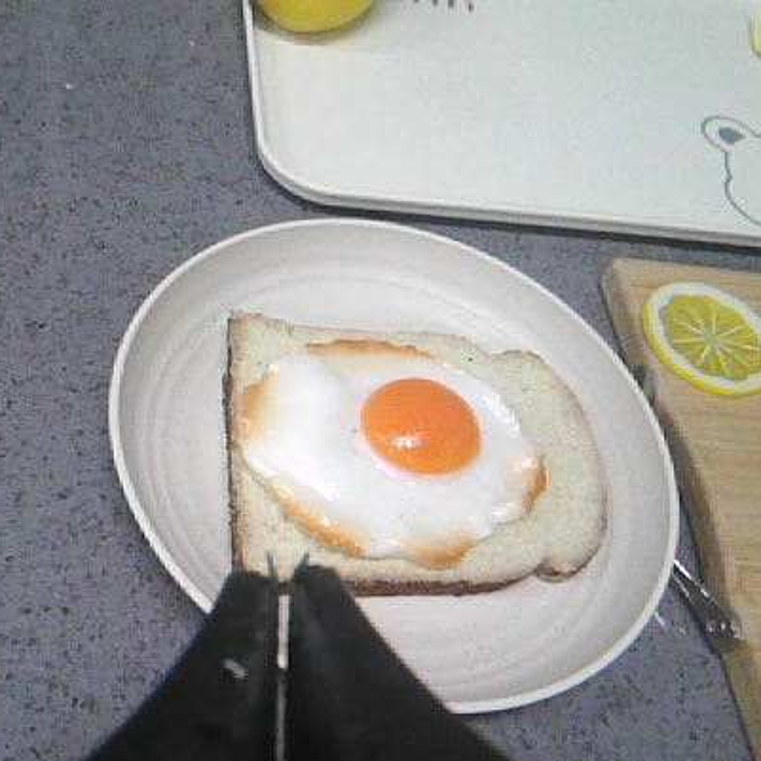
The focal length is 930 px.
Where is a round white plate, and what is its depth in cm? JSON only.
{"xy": [175, 380], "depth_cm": 33.4}
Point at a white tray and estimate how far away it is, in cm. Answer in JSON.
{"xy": [526, 114], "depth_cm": 49.2}
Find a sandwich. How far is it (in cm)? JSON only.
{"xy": [403, 446], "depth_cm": 31.2}
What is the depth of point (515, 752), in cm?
28.7
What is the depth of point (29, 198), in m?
0.380
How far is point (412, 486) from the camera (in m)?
0.307
